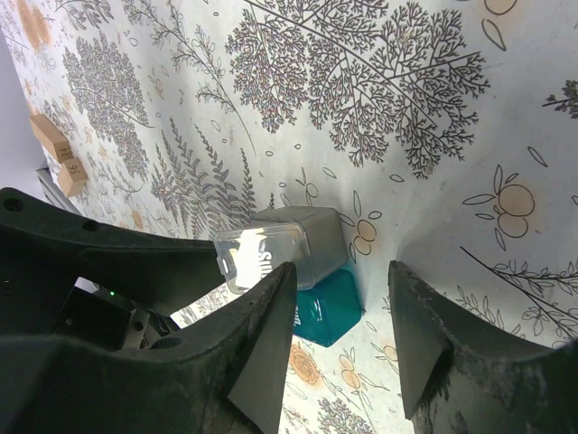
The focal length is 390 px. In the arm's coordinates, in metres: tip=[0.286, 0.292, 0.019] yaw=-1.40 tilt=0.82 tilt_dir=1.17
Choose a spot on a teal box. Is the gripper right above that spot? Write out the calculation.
Teal box: pixel (328, 309)
Where the gripper would land: (368, 253)
Error right in the picture ~ -0.003 m
Error up in the picture ~ -0.018 m
Picture right, in the arm's axes = (cos(yaw), sin(yaw)) = (cos(-1.40), sin(-1.40)) = (0.170, -0.985)
Picture up, in the arm's axes = (-sin(yaw), cos(yaw)) = (0.985, 0.170)
Move = error right * picture right + error up * picture up = -0.003 * (0.170, -0.985) + (-0.018) * (0.985, 0.170) = (-0.018, 0.000) m
New position = tip + move = (0.286, 0.292) + (-0.018, 0.000) = (0.268, 0.292) m
Distance to move = sqrt((-0.018)**2 + 0.000**2) = 0.018 m
Lined up (within 0.02 m)? 0.018 < 0.02, so yes
